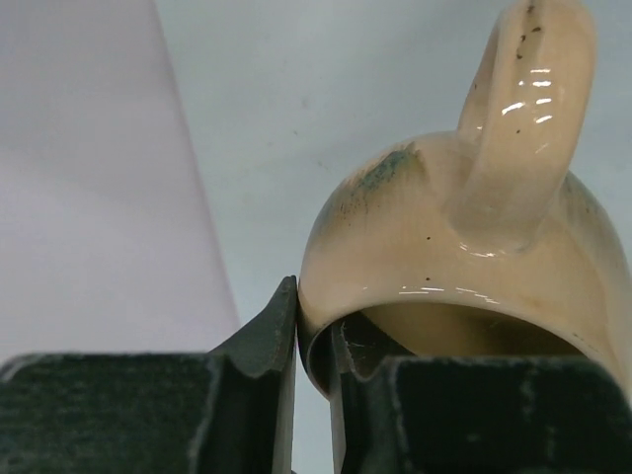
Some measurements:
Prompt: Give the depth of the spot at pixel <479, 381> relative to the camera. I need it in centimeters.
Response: The camera is 3.4 centimeters from the spot at pixel <479, 381>.

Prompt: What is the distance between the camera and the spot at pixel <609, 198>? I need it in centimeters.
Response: That's 22.8 centimeters.

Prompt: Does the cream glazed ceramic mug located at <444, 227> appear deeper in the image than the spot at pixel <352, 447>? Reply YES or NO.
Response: YES

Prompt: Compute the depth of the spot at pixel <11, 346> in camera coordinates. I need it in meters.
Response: 0.453 meters, roughly.

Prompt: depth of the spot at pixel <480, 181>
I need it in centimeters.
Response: 7.8 centimeters, roughly.

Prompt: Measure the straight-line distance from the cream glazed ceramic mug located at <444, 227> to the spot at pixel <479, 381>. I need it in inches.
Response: 2.3 inches or so.

